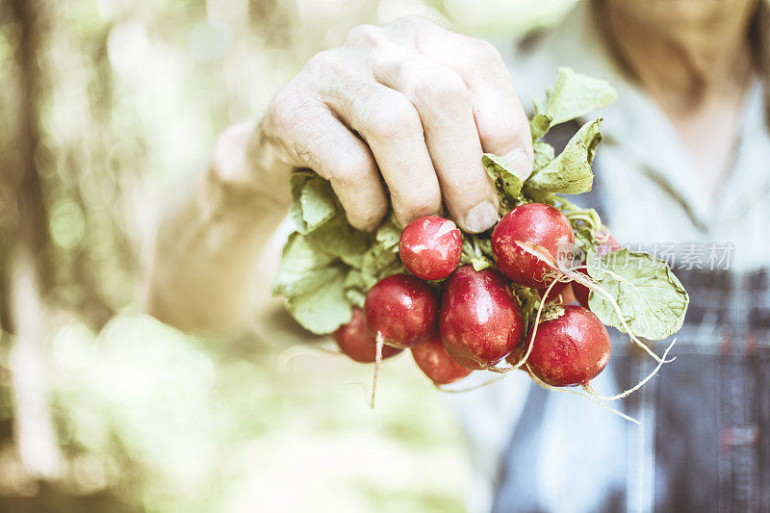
The red radish at x=478, y=318 measures 3 cm across.
Taking depth into account, the thin white root at x=591, y=288 and the red radish at x=478, y=318 are 4 cm apart.
The camera's distance to the thin white root at x=591, y=288 comes out to 29 cm.
